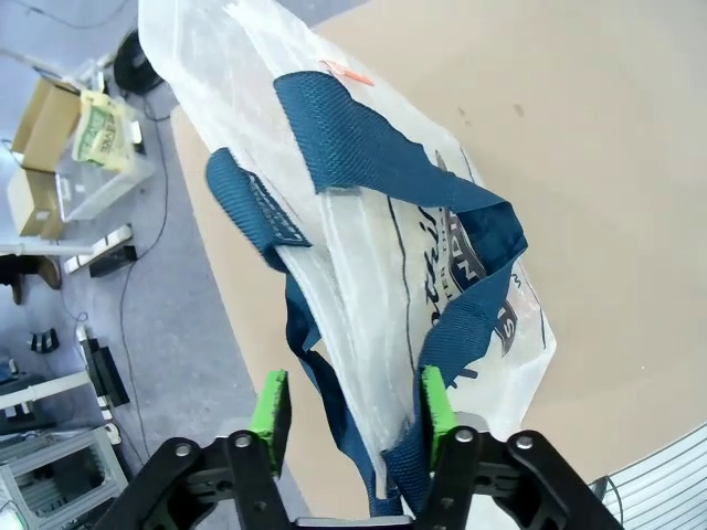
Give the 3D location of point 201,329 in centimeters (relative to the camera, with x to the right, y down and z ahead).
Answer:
(-65.3, 17.9, 153.5)

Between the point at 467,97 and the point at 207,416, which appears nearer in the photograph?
the point at 467,97

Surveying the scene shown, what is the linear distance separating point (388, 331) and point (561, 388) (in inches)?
12.72

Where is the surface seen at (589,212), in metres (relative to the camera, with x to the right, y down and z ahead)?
(0.224, -0.072, 0.345)

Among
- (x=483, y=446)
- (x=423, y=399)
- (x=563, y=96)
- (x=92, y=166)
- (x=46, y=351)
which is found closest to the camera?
(x=483, y=446)

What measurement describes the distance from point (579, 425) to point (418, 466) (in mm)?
333

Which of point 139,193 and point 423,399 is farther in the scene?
point 139,193

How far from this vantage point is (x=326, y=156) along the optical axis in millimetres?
103

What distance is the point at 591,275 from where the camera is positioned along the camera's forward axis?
349mm

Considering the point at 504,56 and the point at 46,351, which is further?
the point at 46,351

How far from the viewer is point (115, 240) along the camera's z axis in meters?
1.603

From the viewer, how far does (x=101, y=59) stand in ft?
5.087

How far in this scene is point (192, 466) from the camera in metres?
0.090

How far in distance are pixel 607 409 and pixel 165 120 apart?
1801 millimetres

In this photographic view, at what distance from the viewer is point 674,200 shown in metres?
0.319

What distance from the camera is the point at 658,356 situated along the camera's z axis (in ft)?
1.097

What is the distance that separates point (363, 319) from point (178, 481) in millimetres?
69

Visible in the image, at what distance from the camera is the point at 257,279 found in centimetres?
42.8

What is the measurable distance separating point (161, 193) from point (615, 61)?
1675mm

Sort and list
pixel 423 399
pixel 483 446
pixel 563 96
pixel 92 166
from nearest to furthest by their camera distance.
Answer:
1. pixel 483 446
2. pixel 423 399
3. pixel 563 96
4. pixel 92 166

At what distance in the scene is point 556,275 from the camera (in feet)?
1.173

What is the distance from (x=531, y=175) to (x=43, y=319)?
101.84 inches

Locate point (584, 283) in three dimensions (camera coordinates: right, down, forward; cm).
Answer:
(22.0, -0.3, 35.1)
